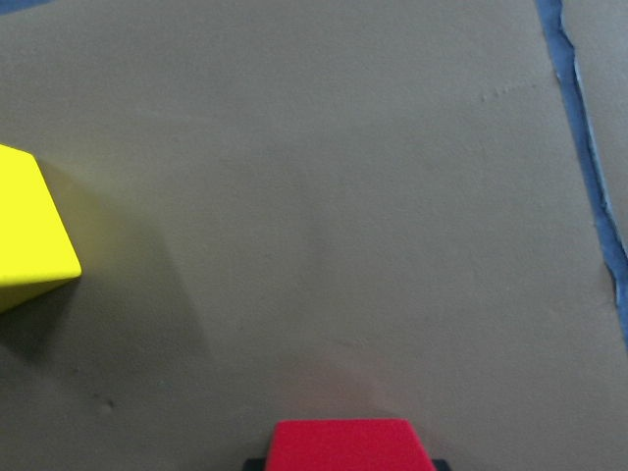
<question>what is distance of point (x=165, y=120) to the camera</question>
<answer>about 17.1 cm</answer>
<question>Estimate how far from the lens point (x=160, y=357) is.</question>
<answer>about 17.0 cm</answer>
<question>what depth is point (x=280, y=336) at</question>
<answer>about 16.9 cm</answer>
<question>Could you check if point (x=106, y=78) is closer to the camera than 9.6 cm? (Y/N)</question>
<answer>N</answer>
